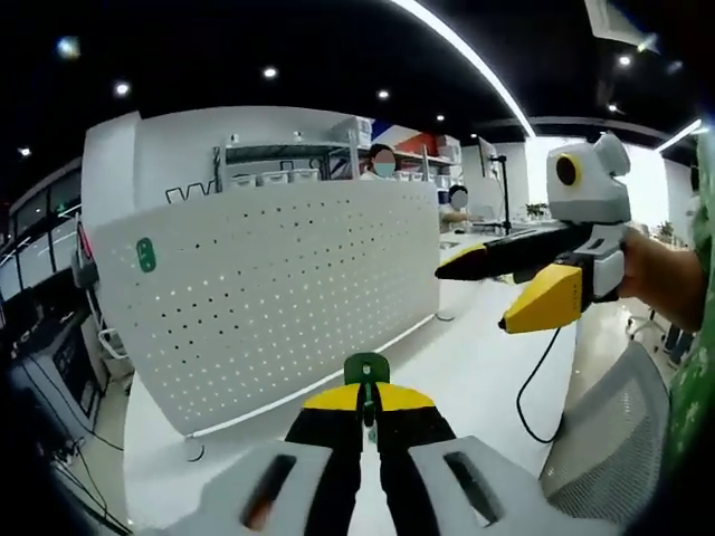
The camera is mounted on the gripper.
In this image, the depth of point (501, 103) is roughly 9.7 feet.
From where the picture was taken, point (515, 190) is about 14.8 feet away.
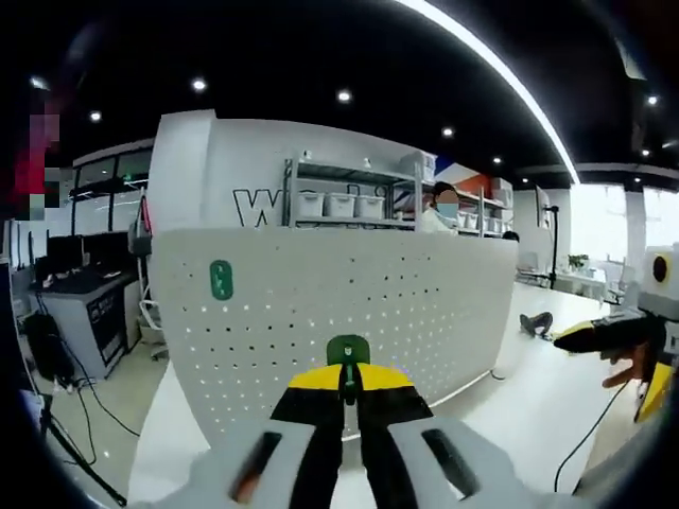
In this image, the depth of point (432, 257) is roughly 1.1 feet.
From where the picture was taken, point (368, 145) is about 9.6 feet away.
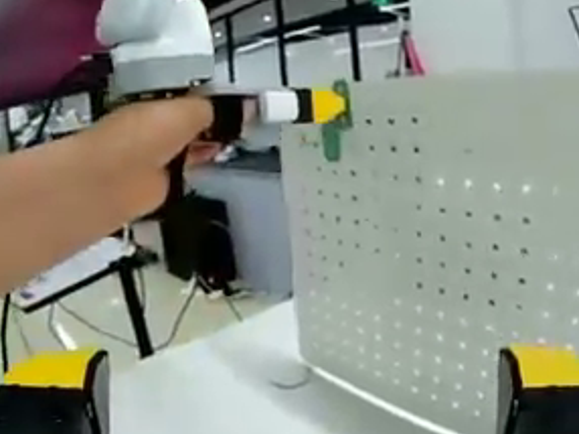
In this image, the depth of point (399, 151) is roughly 1.2 feet.
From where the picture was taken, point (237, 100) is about 0.9 feet away.
